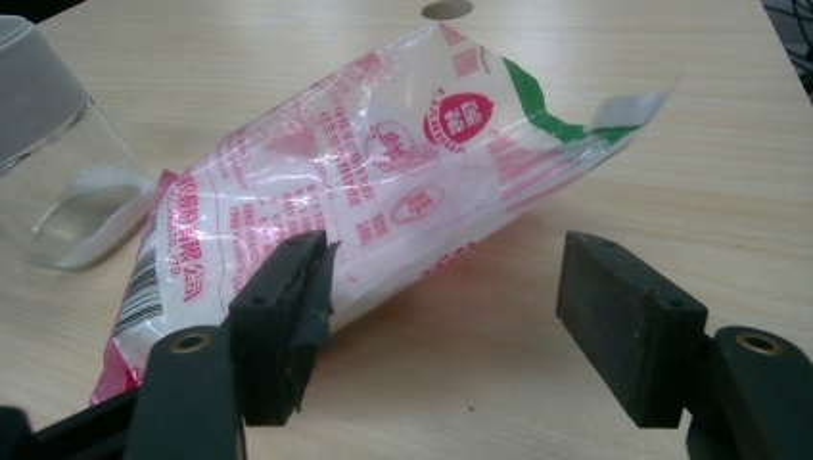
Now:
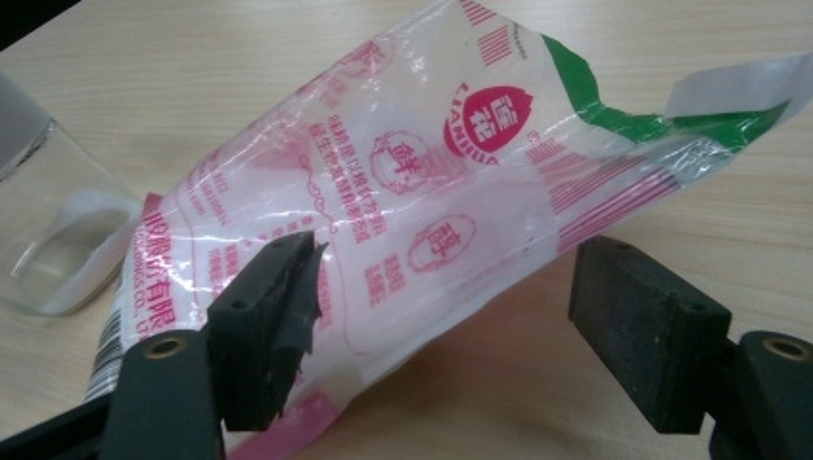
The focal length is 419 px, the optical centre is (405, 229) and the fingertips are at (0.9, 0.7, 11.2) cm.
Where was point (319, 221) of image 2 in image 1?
[320, 188]
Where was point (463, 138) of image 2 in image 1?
[438, 130]
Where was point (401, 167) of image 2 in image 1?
[389, 150]
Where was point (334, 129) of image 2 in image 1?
[338, 117]
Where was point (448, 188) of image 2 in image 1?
[425, 168]
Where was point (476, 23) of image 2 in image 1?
[451, 44]
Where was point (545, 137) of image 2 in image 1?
[502, 134]
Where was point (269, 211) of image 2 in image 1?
[281, 178]
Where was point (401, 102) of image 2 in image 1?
[392, 100]
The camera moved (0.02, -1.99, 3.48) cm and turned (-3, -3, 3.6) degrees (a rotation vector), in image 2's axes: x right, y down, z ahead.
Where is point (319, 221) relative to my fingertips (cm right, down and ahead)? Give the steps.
Same point in image 1: (320, 188)
Lens distortion: small
Without the rotation = (320, 188) rotated by (3, 3, -3.6) degrees = (339, 171)
Disparity in y = 171 − 221 = -50 px
Pixels from centre = 171 − 229 = -58 px
Depth = (focal length × move down − pixels from centre × move ahead) / disparity = (419 × (-1.99) − (-58) × 3.48) / (-50) = (-833.81 − (-201.84)) / (-50) = -631.97 / (-50) = 12.6 cm
Right of the camera = (x − centre x) × depth / focal length = (319 − 405) × 12.6 / 419 = -2.6 cm
Down from the camera = (y − centre y) × depth / focal length = (221 − 229) × 12.6 / 419 = -0.2 cm
Offset = (right, down, depth) − fingertips = (-2.6, -0.2, 12.6) − (0.9, 0.7, 11.2) = (-3.5, -0.9, 1.4) cm
Would closing now pinch that exact spot? no
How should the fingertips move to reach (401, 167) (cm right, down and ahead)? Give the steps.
Same point in image 1: (389, 150)
Lens distortion: small
Without the rotation = (389, 150) rotated by (3, 3, -3.6) degrees = (405, 128)
Disparity in y = 128 − 167 = -39 px
Pixels from centre = 128 − 229 = -101 px
Depth = (focal length × move down − pixels from centre × move ahead) / disparity = (419 × (-1.99) − (-101) × 3.48) / (-39) = (-833.81 − (-351.48)) / (-39) = -482.33 / (-39) = 12.4 cm
Right of the camera = (x − centre x) × depth / focal length = (401 − 405) × 12.4 / 419 = -0.1 cm
Down from the camera = (y − centre y) × depth / focal length = (167 − 229) × 12.4 / 419 = -1.8 cm
Offset = (right, down, depth) − fingertips = (-0.1, -1.8, 12.4) − (0.9, 0.7, 11.2) = (-1.0, -2.5, 1.2) cm
Would closing now pinch that exact spot? no
